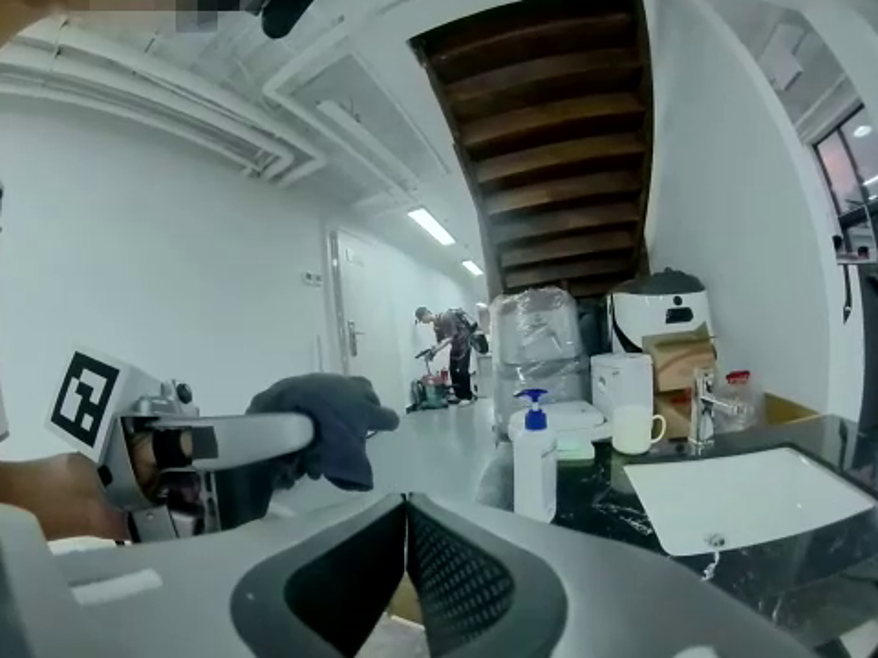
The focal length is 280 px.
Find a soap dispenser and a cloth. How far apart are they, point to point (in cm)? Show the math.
Soap dispenser: pixel (535, 448), depth ≈ 33.7 cm
Cloth: pixel (342, 406), depth ≈ 17.9 cm
Gap across the image ≈ 22.3 cm
Depth gap = 33.7 - 17.9 = 15.8 cm
Distance = √(gap across the image² + depth gap²) = √(22.3² + 15.8²) = 27.3 cm
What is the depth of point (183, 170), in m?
1.20
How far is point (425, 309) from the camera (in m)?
3.79
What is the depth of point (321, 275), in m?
2.25
